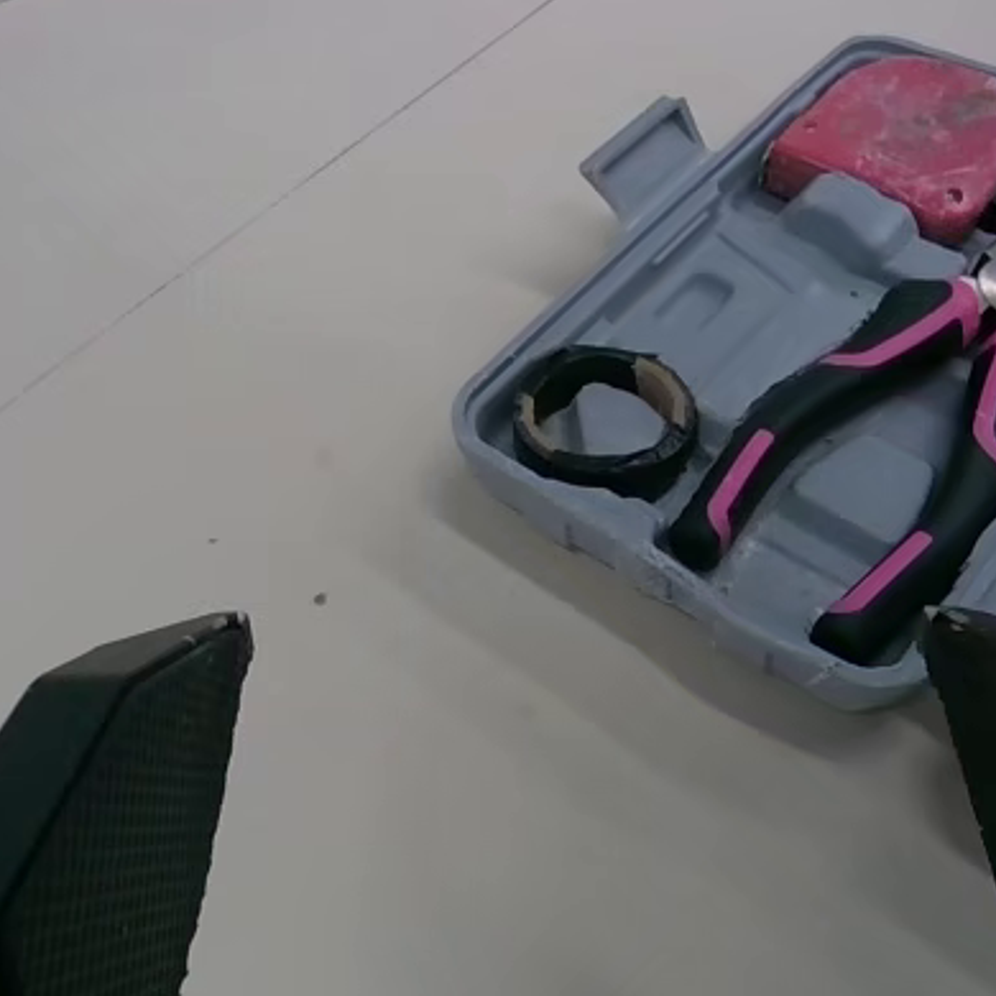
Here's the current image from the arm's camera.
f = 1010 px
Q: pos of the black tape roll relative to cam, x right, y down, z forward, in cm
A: (2.9, -2.0, 22.1)
